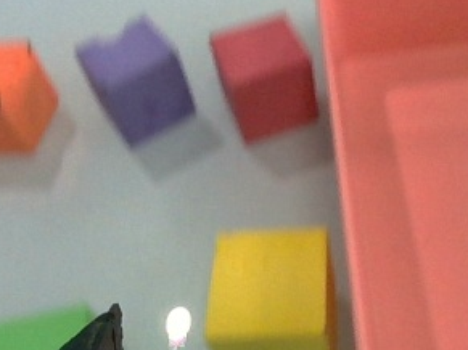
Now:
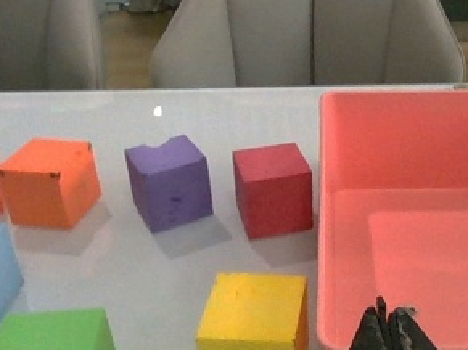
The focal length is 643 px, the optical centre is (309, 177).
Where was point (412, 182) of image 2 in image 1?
[433, 40]
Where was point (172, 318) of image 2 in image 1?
[172, 267]
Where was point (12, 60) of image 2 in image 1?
out of view
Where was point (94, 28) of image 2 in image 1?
out of view
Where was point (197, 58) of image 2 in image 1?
out of view
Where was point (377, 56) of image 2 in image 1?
out of view
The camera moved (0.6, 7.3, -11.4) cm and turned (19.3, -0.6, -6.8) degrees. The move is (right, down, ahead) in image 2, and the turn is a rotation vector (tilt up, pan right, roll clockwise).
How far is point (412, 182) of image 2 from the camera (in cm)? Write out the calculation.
Same point in image 1: (433, 40)
Lens distortion: small
With the camera's turn undone = (433, 40) rotated by (-19.3, 0.6, 6.8) degrees = (441, 274)
Parallax in y = 274 − 182 = 92 px
Pixels from centre = 274 − 177 = 97 px
Depth = (focal length × move down − pixels from centre × move ahead) ÷ parallax = (643 × 7.3 − 97 × (-11.4)) ÷ 92 = (4693.9 − (-1105.8)) ÷ 92 = 5799.7 ÷ 92 = 63.0 cm
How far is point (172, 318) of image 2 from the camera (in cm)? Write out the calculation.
Same point in image 1: (172, 267)
Lens distortion: small
With the camera's turn undone = (172, 267) rotated by (-19.3, 0.6, 6.8) degrees = (140, 488)
Parallax in y = 488 − 318 = 170 px
Pixels from centre = 488 − 177 = 311 px
Depth = (focal length × move down − pixels from centre × move ahead) ÷ parallax = (643 × 7.3 − 311 × (-11.4)) ÷ 170 = (4693.9 − (-3545.4)) ÷ 170 = 8239.3 ÷ 170 = 48.5 cm
